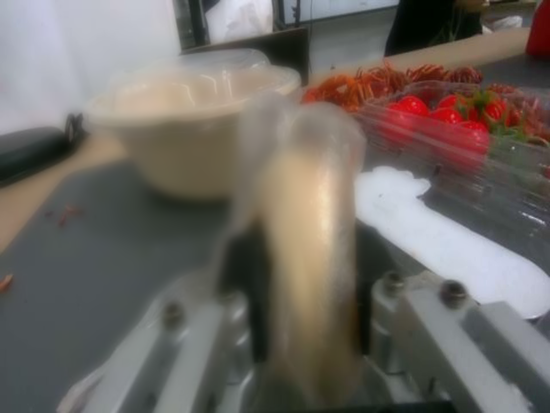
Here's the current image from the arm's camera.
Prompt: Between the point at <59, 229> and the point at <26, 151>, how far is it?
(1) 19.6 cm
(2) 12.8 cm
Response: (1)

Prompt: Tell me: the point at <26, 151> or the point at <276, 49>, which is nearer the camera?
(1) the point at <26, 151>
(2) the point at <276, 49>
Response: (1)

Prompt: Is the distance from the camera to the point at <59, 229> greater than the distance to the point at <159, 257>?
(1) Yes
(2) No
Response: (1)

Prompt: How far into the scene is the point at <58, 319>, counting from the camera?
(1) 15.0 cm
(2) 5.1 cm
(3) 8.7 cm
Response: (1)

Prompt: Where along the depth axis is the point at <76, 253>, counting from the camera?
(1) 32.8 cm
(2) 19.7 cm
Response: (2)

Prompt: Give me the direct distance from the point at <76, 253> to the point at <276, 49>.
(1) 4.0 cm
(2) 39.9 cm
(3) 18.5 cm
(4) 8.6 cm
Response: (2)

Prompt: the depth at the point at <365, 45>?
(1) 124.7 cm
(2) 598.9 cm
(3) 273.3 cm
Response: (3)

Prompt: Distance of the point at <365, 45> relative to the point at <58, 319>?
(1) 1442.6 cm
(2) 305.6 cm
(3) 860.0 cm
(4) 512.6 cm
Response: (2)

